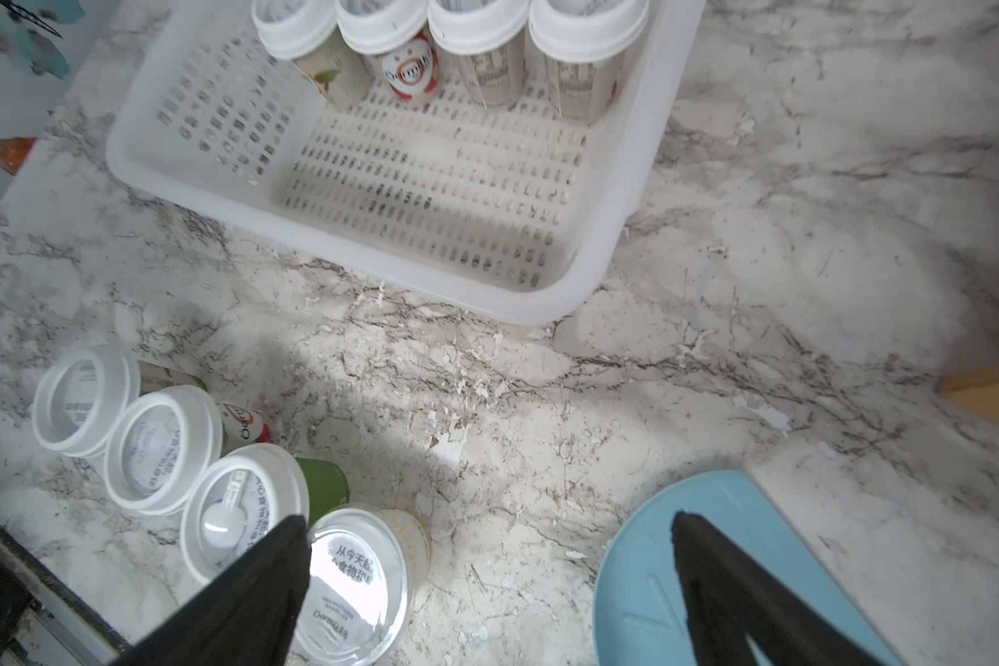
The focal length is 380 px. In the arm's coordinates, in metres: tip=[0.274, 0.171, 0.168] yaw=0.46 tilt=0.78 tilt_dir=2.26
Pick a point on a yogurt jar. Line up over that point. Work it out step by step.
Yogurt jar: pixel (368, 545)
Where the gripper would land: (537, 485)
Offset right in the picture ≈ -0.084 m
Offset up in the picture ≈ -0.025 m
Picture right, in the arm's axes = (cos(yaw), sin(yaw)) = (cos(0.46), sin(0.46)) = (0.896, 0.444)
Picture up, in the arm's axes = (-sin(yaw), cos(yaw)) = (-0.444, 0.896)
Move = offset right * picture right + offset up * picture up = -0.084 * (0.896, 0.444) + (-0.025) * (-0.444, 0.896) = (-0.064, -0.060) m
Target = tip + move = (0.274, 0.171) + (-0.064, -0.060) = (0.210, 0.111) m
Distance to move = sqrt((-0.064)^2 + (-0.060)^2) = 0.088 m
Lined up before the move (within 0.02 m)? 0.088 >= 0.02, so no
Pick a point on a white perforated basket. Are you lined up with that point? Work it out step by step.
White perforated basket: pixel (473, 204)
Where the gripper would land: (537, 485)
Offset right in the picture ≈ -0.043 m
Offset up in the picture ≈ 0.194 m
Picture right, in the arm's axes = (cos(yaw), sin(yaw)) = (cos(0.46), sin(0.46)) = (0.896, 0.444)
Picture up, in the arm's axes = (-sin(yaw), cos(yaw)) = (-0.444, 0.896)
Move = offset right * picture right + offset up * picture up = -0.043 * (0.896, 0.444) + 0.194 * (-0.444, 0.896) = (-0.125, 0.155) m
Target = tip + move = (0.274, 0.171) + (-0.125, 0.155) = (0.149, 0.326) m
Distance to move = sqrt((-0.125)^2 + 0.155^2) = 0.199 m
Lined up (within 0.02 m)? 0.199 >= 0.02, so no
